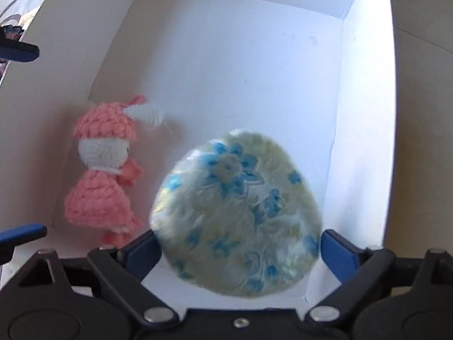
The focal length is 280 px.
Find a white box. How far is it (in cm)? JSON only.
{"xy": [257, 22], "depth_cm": 27.1}
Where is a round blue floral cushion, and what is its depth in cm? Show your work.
Location: (236, 225)
Opposite edges: (166, 257), (306, 185)
Size in pixels = sqrt((306 - 166)^2 + (257 - 185)^2) = 157 px
True size ≈ 6.8 cm
Distance from the camera = focal length * true size / size in pixels = 280 * 6.8 / 157 = 12.1 cm
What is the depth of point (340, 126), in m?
0.24
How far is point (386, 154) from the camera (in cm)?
14.6
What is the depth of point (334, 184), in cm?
22.4
